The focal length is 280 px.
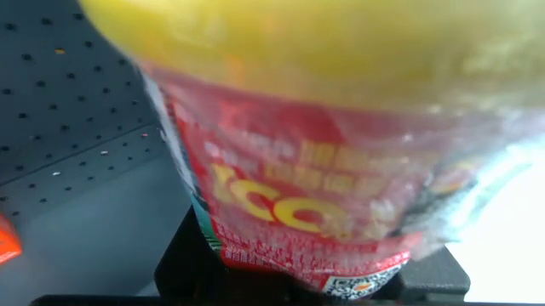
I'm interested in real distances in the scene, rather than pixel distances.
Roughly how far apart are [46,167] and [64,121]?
0.055m

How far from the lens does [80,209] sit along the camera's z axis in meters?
0.342

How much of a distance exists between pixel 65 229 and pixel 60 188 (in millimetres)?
55

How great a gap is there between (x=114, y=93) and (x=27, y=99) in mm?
79

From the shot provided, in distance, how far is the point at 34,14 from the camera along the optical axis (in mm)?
247

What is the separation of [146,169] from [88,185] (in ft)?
0.240

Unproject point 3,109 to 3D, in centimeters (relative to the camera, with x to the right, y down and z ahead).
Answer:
(-25.2, -4.4, 25.6)

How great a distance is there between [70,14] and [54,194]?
19.6 cm

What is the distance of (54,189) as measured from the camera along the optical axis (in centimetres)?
31.4

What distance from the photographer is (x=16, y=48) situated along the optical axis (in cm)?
24.7

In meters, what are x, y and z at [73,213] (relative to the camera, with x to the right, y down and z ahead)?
(-0.246, 0.070, 0.338)

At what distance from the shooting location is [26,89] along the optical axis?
26.2 cm

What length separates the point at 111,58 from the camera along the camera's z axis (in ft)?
0.997

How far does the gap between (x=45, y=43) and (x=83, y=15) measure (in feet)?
0.144

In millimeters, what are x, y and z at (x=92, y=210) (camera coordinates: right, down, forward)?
(-232, 69, 352)

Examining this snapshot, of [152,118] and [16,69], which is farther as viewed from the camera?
[152,118]

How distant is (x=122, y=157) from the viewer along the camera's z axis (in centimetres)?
35.9

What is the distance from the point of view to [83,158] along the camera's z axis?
1.061 feet

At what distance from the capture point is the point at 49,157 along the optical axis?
299 millimetres

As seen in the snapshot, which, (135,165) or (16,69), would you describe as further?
(135,165)
